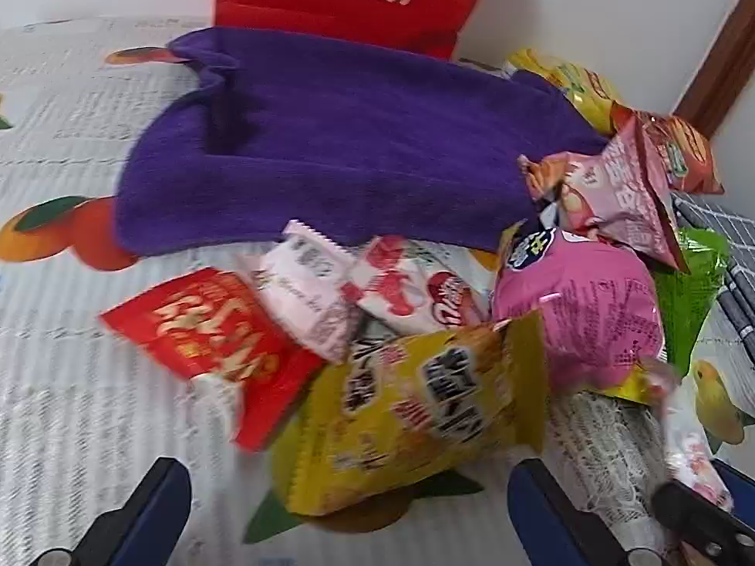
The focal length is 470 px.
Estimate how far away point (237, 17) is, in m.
0.326
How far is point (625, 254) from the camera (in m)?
0.183
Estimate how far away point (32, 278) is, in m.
0.173
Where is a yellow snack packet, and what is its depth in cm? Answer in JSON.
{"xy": [416, 406], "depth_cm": 13.7}
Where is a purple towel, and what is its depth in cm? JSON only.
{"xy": [356, 142], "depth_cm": 28.9}
